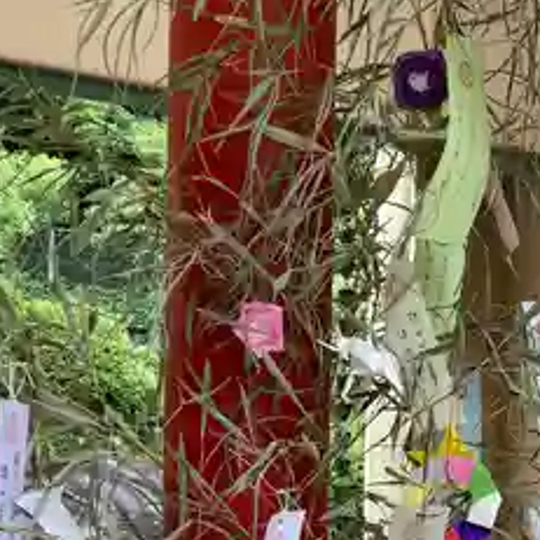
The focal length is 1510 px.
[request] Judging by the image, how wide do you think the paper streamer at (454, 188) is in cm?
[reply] 4.4
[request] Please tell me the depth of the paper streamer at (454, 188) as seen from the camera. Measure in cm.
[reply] 115.9
